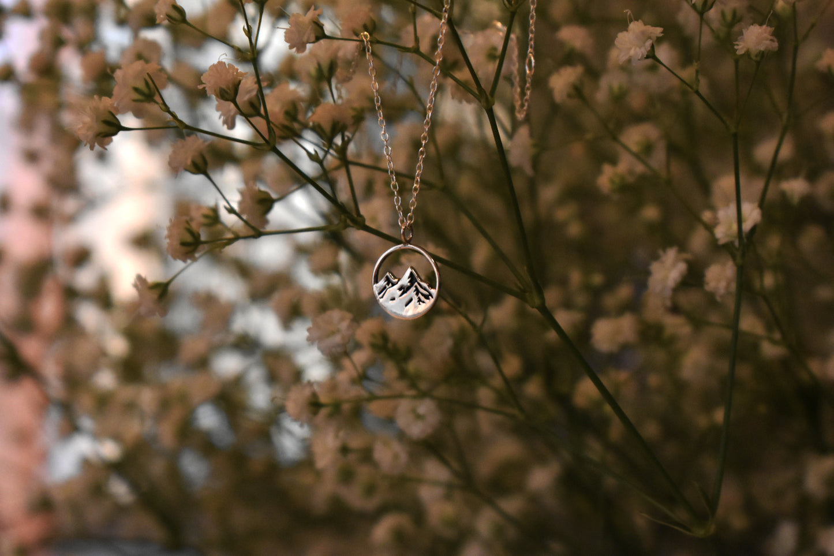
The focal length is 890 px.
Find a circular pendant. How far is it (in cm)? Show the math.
Location: (405, 287)
Edges: (392, 247), (414, 318)
Size in the image = √((414 - 392)² + (318 - 247)²) = 74 px
Physical size ≈ 1.3 cm
Depth = focal length × physical size / size in the image = 890 × 1.3 / 74 = 15.6 cm
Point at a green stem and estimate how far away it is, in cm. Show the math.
Location: (733, 335)
Edges: (713, 516), (736, 65)
Size in the image = √((736 - 713)² + (516 - 65)²) = 452 px
Physical size ≈ 7.7 cm
Depth = focal length × physical size / size in the image = 890 × 7.7 / 452 = 15.2 cm
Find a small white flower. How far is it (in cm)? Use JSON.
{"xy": [666, 273], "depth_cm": 16.6}
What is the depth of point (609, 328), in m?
0.188
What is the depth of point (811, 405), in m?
0.204
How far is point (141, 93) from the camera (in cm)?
15.5
